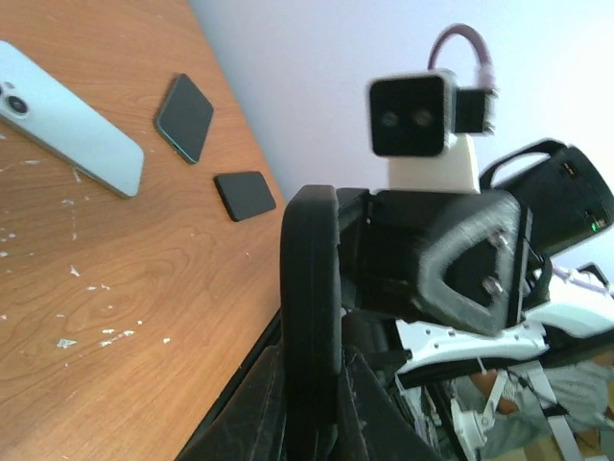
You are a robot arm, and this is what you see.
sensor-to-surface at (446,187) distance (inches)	8
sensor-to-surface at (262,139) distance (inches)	29
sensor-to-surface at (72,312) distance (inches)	11
